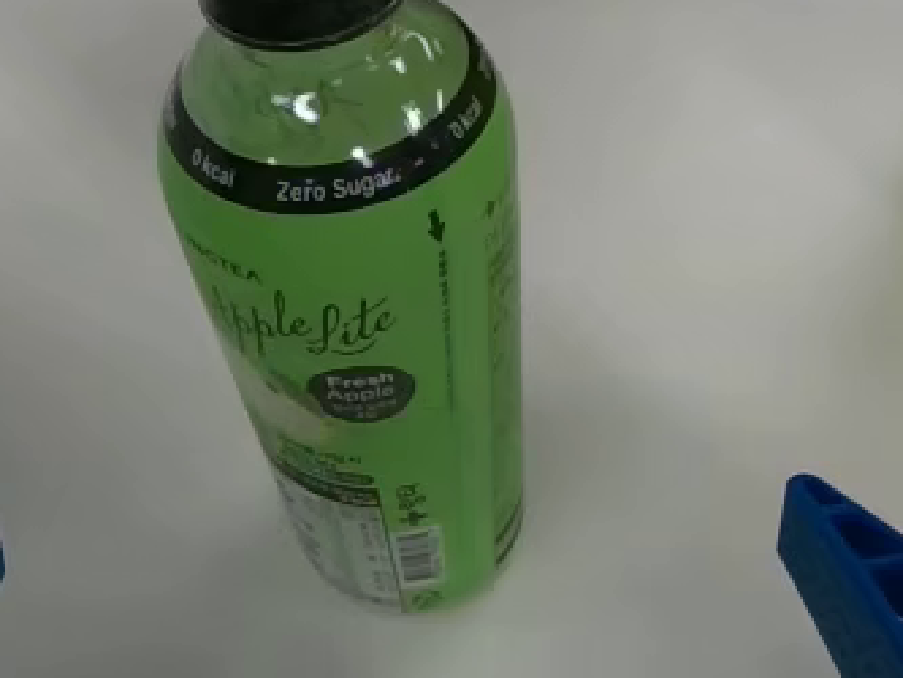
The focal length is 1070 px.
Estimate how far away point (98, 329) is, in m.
0.353
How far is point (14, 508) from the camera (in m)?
0.311
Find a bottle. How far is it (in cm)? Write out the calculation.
Position in the image: (348, 256)
Edges: (169, 209), (517, 205)
Size in the image = sqrt((517 - 169)^2 + (209 - 205)^2) = 348 px
Actual size ≈ 5.9 cm
Distance from the camera = focal length * actual size / size in the image = 1070 * 5.9 / 348 = 18.1 cm
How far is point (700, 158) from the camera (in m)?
0.379
